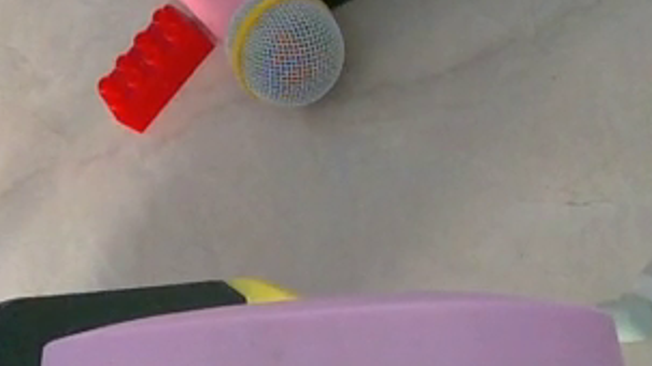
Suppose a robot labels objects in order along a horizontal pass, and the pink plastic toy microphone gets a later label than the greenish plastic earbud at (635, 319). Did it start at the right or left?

Right

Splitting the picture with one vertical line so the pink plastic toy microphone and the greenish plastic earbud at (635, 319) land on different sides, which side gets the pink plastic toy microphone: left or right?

Left

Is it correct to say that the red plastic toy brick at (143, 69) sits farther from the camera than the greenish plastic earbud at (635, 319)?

Yes

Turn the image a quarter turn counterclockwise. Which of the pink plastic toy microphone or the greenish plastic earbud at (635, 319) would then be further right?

The greenish plastic earbud

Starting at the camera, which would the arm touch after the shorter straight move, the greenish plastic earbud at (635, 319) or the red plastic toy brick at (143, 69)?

The greenish plastic earbud

